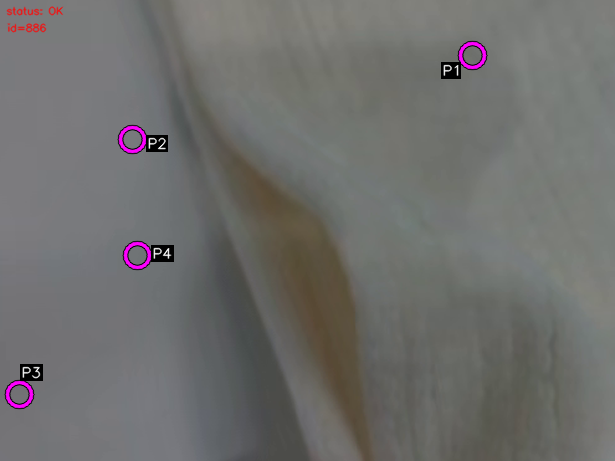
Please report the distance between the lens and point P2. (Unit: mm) Point P2 sits 229 mm from the camera.
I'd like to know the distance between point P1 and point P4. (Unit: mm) The straight-line distance between point P1 and point P4 is 117 mm.
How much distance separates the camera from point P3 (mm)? The distance from the camera to point P3 is 216 mm.
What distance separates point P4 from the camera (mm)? Along the camera's viewing axis, point P4 is 222 mm out.
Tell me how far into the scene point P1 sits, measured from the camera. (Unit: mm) In this image, the depth of point P1 is roughly 232 mm.
